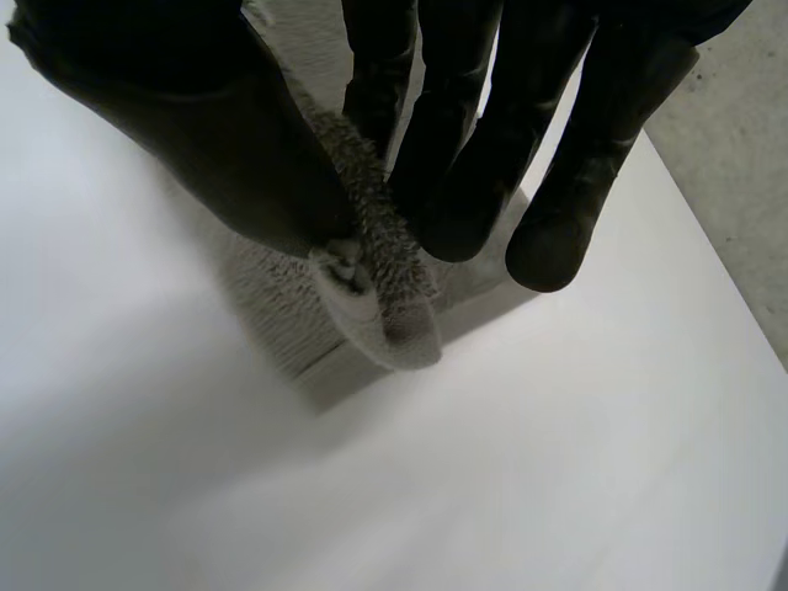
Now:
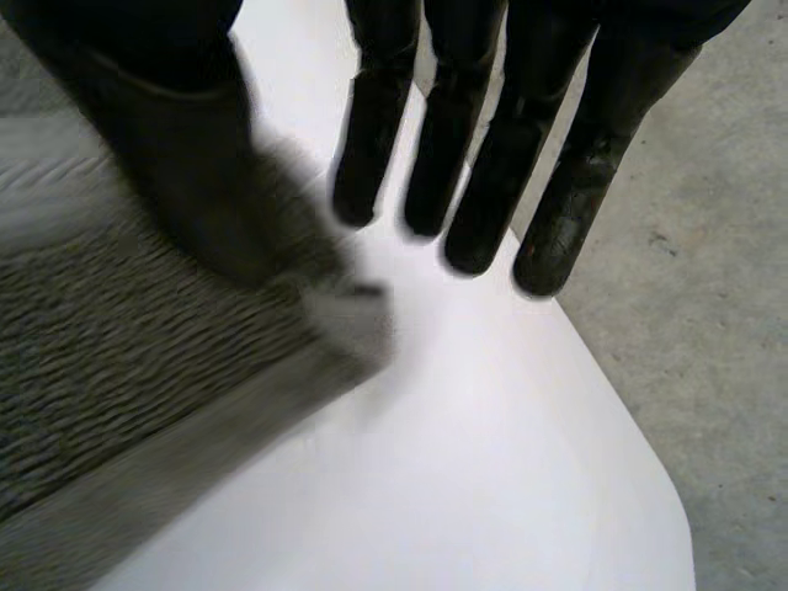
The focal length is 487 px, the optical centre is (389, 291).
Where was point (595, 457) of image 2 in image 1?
[732, 374]
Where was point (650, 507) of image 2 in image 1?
[779, 423]
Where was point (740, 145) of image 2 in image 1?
out of view
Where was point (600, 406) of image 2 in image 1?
[746, 344]
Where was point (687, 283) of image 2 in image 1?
out of view
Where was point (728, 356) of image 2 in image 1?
out of view
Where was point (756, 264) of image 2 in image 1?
out of view
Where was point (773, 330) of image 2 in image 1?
out of view
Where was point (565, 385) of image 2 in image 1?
[715, 322]
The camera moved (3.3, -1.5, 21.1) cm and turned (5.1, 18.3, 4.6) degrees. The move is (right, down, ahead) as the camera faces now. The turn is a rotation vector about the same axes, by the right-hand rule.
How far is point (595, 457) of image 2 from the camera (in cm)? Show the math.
Match in image 1: (732, 374)
Lens distortion: small
Without the rotation = (732, 374) rotated by (-5.1, -18.3, -4.6) degrees = (546, 385)
Parallax in y = 385 − 457 = -72 px
Pixels from centre = 385 − 291 = 94 px
Depth = (focal length × move down − pixels from centre × move ahead) / parallax = (487 × (-1.5) − 94 × 21.1) / (-72) = (-730.5 − 1983.4) / (-72) = -2713.9 / (-72) = 37.7 cm
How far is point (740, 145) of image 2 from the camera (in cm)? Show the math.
Match in image 1: out of view, so can't triangulate
Depth ≈ 38.8 cm
